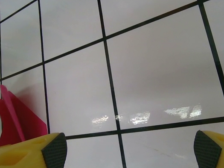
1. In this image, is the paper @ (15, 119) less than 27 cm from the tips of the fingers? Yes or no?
yes
